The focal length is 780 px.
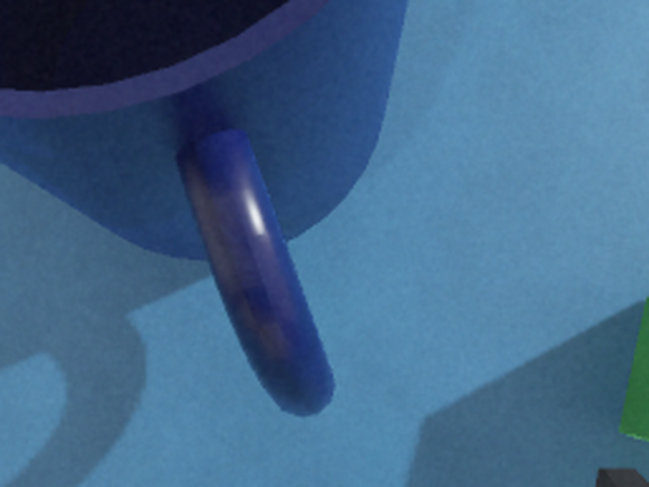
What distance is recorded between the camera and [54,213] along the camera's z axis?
7.59 inches

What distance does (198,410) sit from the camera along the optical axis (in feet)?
0.61

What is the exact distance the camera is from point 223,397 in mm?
186

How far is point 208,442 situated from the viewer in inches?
7.26
